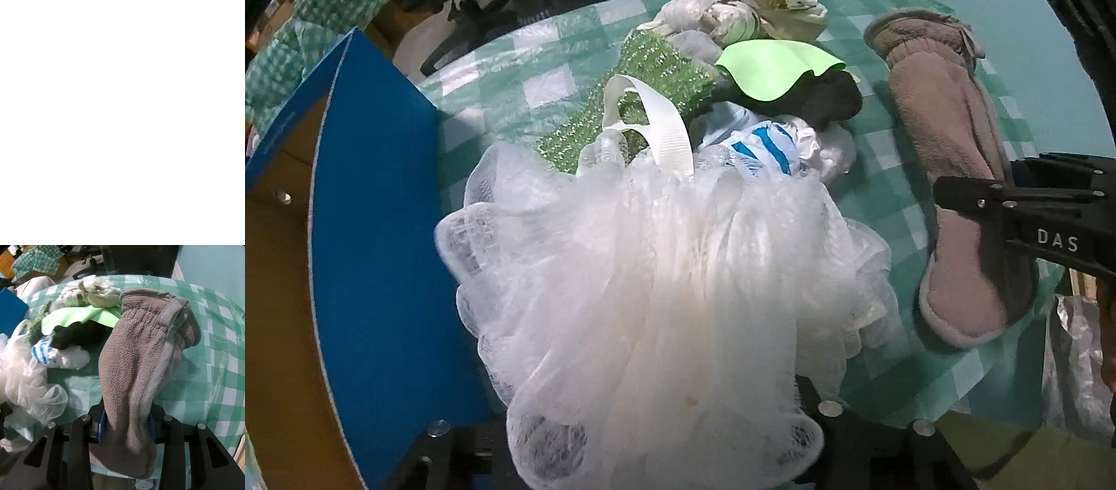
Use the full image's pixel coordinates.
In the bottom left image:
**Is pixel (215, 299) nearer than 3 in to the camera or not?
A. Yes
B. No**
B. No

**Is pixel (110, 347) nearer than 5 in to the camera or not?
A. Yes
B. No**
A. Yes

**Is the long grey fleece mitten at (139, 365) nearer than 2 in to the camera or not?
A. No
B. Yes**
A. No

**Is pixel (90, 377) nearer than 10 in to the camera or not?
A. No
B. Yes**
B. Yes

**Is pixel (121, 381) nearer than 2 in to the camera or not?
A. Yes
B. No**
B. No

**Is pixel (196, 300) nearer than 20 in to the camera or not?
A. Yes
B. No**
A. Yes

